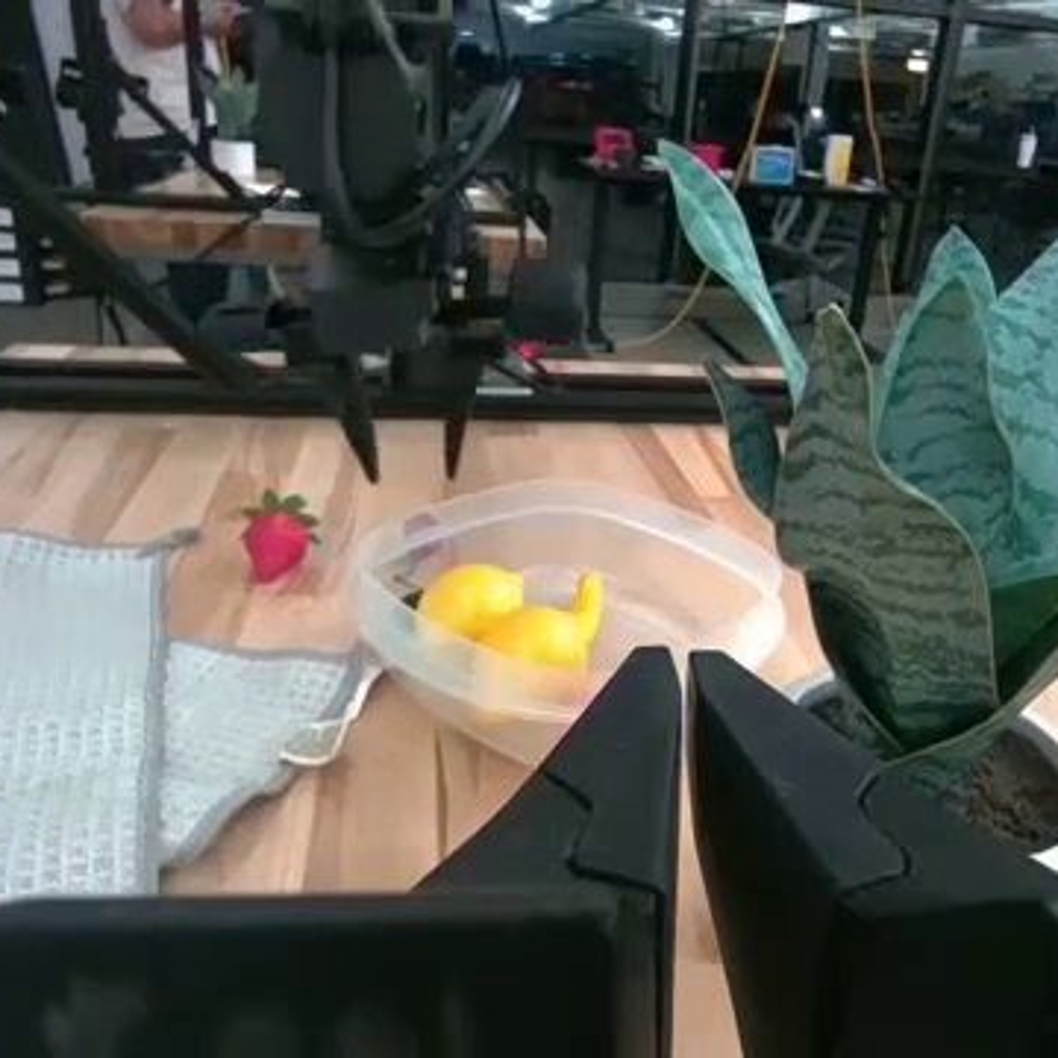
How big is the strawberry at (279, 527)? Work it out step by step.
True size: about 4.4 cm
Endpoints: (279, 495), (279, 577)
Apparent size = 577 - 495 = 82 px
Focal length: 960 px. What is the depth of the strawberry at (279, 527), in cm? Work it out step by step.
Distance = focal length * true size / apparent size = 960 * 4.4 / 82 = 51.5 cm
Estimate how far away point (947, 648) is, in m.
0.227
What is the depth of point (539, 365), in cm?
80.0
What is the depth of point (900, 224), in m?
4.052
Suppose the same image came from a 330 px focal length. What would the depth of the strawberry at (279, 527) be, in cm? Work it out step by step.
Distance = focal length * true size / apparent size = 330 * 4.4 / 82 = 17.7 cm
